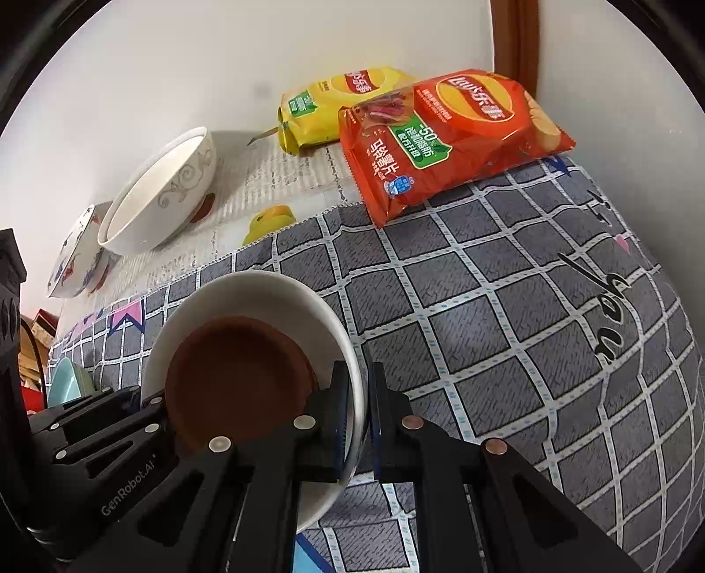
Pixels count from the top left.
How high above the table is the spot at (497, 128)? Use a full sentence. Relative to the table, the height of the spot at (497, 128) is 0.049 meters.
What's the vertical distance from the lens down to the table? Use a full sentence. The camera is 0.142 meters above the table.
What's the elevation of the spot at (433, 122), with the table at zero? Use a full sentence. Measured up from the table, the spot at (433, 122) is at 0.052 meters.
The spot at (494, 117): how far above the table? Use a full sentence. The spot at (494, 117) is 0.054 meters above the table.
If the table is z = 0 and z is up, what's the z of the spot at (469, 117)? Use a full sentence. The spot at (469, 117) is 0.054 meters above the table.
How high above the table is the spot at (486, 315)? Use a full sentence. Measured up from the table, the spot at (486, 315) is at 0.000 meters.
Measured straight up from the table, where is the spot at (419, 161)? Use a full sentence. Relative to the table, the height of the spot at (419, 161) is 0.040 meters.
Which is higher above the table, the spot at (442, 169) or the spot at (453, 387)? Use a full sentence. Of the spot at (442, 169) and the spot at (453, 387), the spot at (442, 169) is higher.
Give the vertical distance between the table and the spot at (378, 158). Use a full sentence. Measured up from the table, the spot at (378, 158) is at 0.042 meters.
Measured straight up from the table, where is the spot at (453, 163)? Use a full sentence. The spot at (453, 163) is 0.035 meters above the table.
